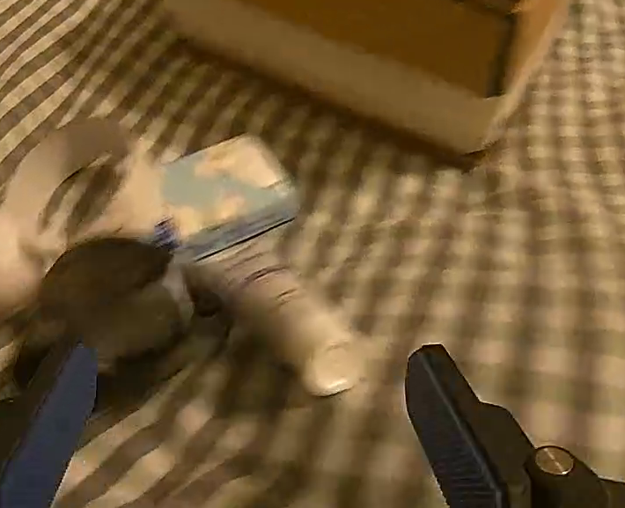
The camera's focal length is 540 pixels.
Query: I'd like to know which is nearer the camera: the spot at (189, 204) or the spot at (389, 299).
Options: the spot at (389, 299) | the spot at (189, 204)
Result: the spot at (389, 299)
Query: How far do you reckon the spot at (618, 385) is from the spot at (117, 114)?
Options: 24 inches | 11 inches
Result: 11 inches
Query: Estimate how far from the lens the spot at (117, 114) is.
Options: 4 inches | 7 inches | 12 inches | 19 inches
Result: 12 inches
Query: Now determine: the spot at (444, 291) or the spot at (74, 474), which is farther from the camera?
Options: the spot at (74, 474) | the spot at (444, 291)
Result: the spot at (444, 291)
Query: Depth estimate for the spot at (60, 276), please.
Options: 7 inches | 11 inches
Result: 7 inches
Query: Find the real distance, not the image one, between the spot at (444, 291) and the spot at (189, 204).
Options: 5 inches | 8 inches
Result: 5 inches
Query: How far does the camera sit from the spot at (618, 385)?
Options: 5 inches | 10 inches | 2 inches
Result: 5 inches
